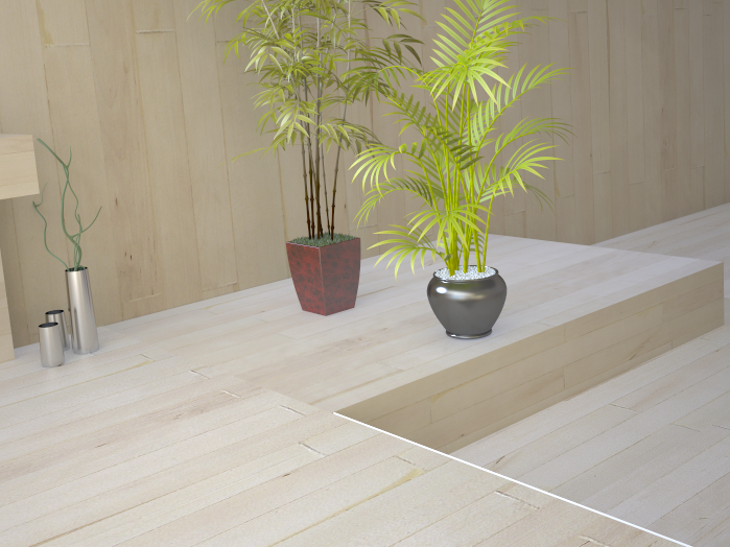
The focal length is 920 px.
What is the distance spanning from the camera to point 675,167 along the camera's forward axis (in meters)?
6.07

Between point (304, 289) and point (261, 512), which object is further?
point (304, 289)

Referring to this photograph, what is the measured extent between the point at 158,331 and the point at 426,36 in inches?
79.8

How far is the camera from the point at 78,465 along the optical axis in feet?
7.39

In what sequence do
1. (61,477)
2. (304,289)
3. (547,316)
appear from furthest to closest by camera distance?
(304,289), (547,316), (61,477)

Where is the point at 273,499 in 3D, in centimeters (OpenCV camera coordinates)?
(-20, 48, 202)

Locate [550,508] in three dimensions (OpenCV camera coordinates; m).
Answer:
(0.37, 0.47, 1.91)

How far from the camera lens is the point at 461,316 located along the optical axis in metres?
2.95

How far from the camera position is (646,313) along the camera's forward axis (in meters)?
3.47

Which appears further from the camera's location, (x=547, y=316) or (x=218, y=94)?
(x=218, y=94)

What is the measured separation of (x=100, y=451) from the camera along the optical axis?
232 cm

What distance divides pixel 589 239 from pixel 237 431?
359 centimetres

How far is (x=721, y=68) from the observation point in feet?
20.7

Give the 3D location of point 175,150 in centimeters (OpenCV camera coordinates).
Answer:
(-74, -48, 359)

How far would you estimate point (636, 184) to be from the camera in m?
5.79

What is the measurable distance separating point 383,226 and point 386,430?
1.88 metres

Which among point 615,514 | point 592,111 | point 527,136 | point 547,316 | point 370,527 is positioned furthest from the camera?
point 592,111

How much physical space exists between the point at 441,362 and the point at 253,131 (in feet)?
4.90

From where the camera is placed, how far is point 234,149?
3774mm

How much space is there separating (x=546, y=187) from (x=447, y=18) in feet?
7.76

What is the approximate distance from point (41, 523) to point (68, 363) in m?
1.14

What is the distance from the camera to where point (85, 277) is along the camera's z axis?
3.10 metres

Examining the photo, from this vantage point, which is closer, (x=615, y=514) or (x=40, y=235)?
(x=615, y=514)
